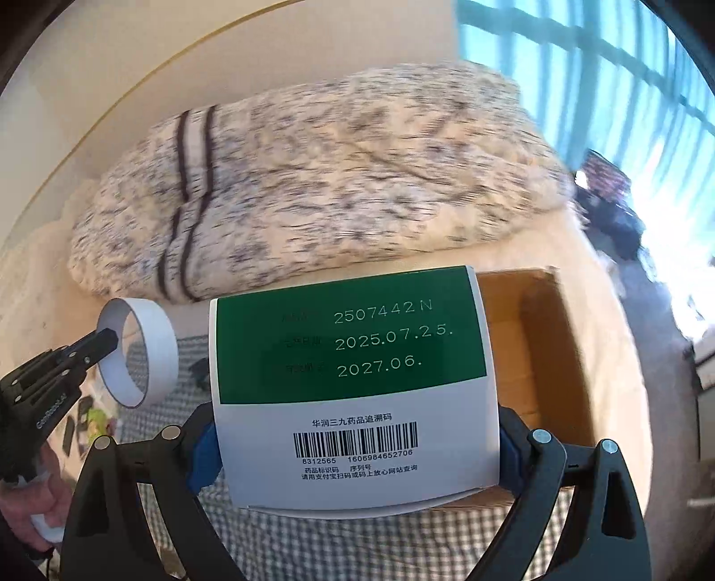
**Question:** I need to know which of the point at (186,459) and the point at (519,246) is farther from the camera.
**Answer:** The point at (519,246).

**Question:** I need to know which of the point at (420,171) and the point at (537,183) is farther from the camera.
**Answer:** The point at (420,171).

**Question:** I need to know which of the point at (309,407) and the point at (589,285) is farther from the camera.
**Answer:** The point at (589,285).

**Question:** how far is it the point at (519,246) to the point at (414,265)
Roughly is fine.
**Answer:** Roughly 22 centimeters.

**Question:** distance from camera to the point at (414,265)? Roughly is fine.
**Answer:** Roughly 51 centimeters.

